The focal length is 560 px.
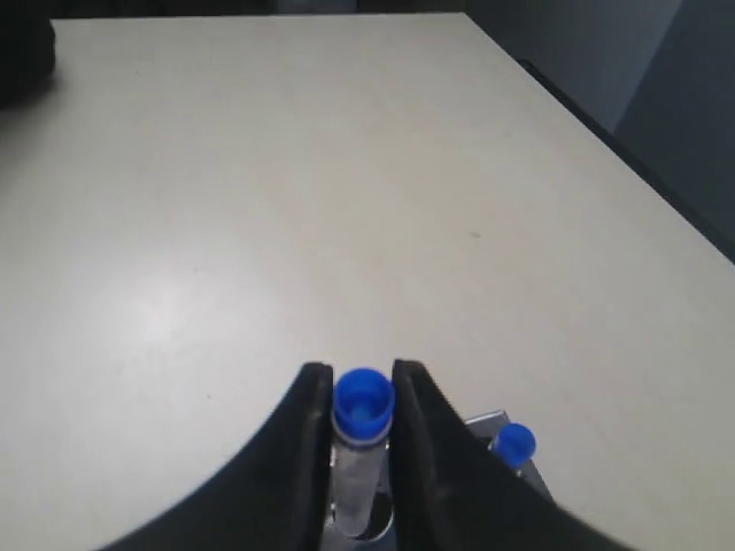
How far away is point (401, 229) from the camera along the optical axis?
1.427 feet

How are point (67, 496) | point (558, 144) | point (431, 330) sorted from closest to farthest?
point (67, 496) → point (431, 330) → point (558, 144)

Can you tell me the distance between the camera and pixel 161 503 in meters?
0.271

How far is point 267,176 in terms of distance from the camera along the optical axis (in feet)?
1.515

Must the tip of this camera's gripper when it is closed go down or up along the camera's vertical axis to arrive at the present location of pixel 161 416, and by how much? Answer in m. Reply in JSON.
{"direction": "down", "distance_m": 0.055}

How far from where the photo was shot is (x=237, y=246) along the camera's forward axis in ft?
1.312

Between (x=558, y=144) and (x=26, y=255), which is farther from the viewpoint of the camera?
(x=558, y=144)

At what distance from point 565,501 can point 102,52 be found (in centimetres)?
56.4

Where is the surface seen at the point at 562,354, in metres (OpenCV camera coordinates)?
(0.127, 0.066, 0.367)

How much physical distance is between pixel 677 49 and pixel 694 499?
733 mm

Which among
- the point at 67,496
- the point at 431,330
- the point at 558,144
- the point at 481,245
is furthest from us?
the point at 558,144

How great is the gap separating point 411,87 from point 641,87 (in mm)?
504

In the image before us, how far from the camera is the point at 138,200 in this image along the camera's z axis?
0.421 metres

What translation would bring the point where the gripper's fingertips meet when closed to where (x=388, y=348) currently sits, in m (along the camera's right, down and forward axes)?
(0.015, 0.028, 0.232)

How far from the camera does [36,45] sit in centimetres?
46.8

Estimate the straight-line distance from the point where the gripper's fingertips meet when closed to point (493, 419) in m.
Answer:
0.123

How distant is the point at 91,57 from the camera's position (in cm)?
56.0

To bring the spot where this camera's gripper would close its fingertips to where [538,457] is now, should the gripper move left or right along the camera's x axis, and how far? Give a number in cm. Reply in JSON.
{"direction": "right", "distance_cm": 9.5}

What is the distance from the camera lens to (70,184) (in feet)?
1.391

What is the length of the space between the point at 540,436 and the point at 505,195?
0.223 meters

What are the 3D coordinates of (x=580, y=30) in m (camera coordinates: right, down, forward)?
(0.383, -0.396, 1.020)

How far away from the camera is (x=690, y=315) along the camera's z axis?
1.340 ft

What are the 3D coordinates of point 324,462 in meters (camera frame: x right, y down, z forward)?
(-0.007, 0.036, 0.096)

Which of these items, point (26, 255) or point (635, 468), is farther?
point (26, 255)

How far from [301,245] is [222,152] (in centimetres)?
12.8

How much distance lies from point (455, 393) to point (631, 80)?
0.789 m

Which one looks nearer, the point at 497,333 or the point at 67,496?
the point at 67,496
